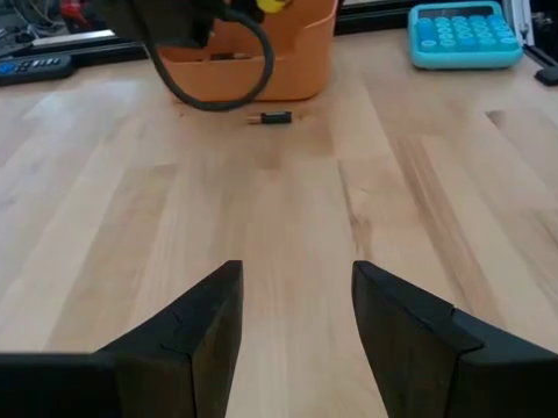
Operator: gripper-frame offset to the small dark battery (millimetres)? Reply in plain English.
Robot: From the current fingertip position, the small dark battery is reached by moving 10mm left, 16mm up and 296mm forward.
